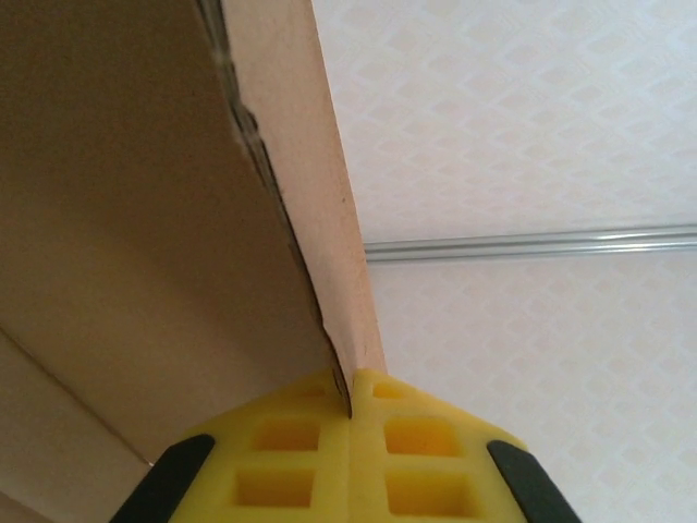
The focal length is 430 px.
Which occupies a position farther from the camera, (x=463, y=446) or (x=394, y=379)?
(x=394, y=379)

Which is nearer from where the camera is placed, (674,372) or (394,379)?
(394,379)

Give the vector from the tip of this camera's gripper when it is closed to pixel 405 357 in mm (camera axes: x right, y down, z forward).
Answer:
(104, 146, 670)

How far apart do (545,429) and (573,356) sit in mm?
127

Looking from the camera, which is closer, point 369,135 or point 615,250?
point 369,135

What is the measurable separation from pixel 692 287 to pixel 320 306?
84.1 centimetres

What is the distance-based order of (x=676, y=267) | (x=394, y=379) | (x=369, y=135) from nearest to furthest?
(x=394, y=379) → (x=369, y=135) → (x=676, y=267)

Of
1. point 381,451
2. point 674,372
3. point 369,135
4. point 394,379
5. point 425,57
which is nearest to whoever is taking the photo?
point 381,451

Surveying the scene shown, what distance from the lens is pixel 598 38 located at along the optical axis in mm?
373

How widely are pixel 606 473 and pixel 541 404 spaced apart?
4.85 inches

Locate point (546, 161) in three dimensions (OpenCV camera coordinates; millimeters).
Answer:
(259, -127, 551)

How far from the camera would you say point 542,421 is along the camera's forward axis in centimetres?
67.4

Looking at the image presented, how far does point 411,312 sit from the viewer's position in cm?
79.4

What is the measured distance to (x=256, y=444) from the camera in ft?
0.22

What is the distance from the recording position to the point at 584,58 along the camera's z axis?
0.39m

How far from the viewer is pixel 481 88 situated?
43.8 cm

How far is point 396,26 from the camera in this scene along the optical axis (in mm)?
377

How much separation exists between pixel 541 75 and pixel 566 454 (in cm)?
55.4

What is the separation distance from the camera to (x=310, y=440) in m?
0.07

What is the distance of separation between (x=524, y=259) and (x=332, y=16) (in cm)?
56.5

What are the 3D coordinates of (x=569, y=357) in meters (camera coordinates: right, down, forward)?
(0.365, 0.162, 0.697)

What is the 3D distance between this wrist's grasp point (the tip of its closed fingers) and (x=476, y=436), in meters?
0.04

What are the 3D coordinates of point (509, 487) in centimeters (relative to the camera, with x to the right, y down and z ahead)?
(2.0, 2.9, 5.3)

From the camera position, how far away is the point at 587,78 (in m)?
0.41

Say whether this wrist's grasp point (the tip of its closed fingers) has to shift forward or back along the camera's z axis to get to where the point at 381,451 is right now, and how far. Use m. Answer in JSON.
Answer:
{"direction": "back", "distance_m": 0.034}

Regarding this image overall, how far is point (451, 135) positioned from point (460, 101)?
0.193ft

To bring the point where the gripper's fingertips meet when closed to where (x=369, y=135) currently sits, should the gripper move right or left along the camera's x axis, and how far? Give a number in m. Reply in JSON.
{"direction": "right", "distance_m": 0.027}
